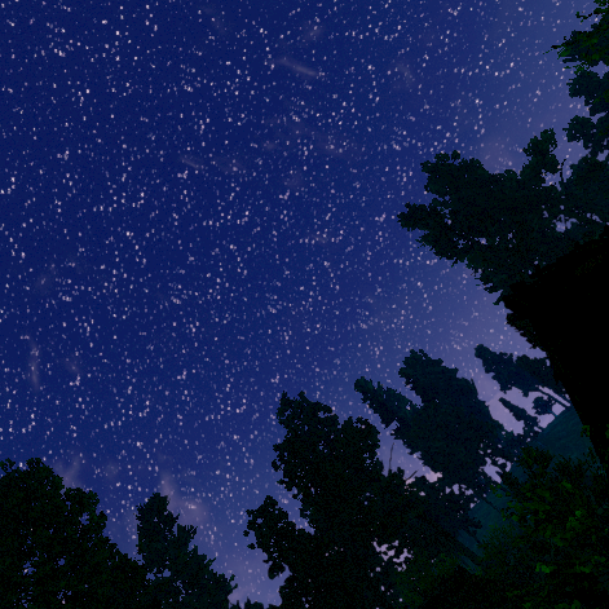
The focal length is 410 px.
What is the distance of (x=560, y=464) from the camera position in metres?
41.3

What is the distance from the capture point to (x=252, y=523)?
6339 cm

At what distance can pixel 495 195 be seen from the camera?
78.6 meters

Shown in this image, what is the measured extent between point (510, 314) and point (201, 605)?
73.5m

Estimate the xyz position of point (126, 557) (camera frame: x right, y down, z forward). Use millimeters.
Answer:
(-19431, 27739, 44577)

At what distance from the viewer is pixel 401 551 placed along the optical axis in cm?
6800

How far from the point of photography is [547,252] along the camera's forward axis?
245 feet

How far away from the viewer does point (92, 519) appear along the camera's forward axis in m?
49.4

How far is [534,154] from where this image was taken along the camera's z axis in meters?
76.9

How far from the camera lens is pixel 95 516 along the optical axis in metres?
49.5

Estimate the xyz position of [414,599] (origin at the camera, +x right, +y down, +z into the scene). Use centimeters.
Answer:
(1555, 4177, 5655)

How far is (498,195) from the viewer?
78.5 m

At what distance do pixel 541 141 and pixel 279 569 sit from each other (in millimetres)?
84404

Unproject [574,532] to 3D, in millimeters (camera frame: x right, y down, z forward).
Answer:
(3949, 3334, 5825)
